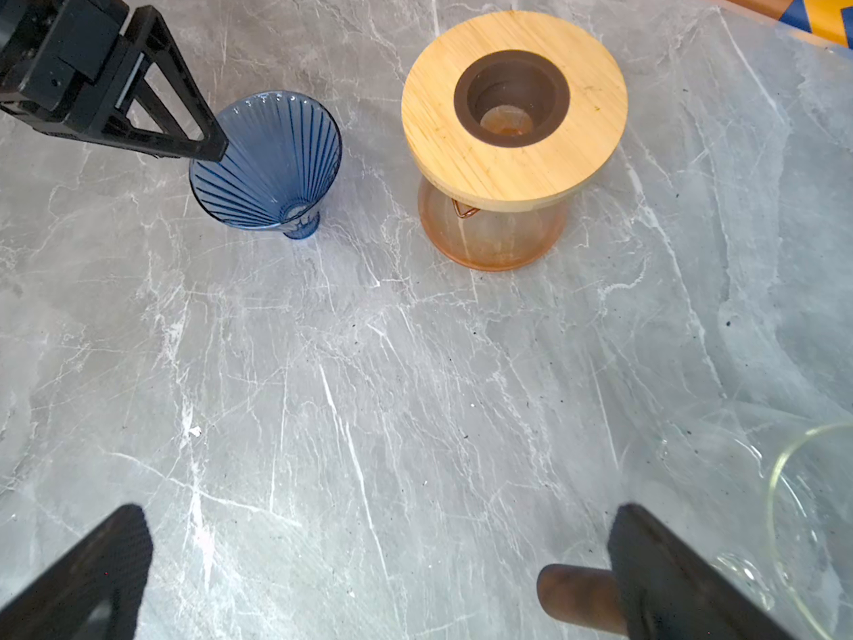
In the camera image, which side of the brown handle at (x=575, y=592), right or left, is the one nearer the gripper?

left

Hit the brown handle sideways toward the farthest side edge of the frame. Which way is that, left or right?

left

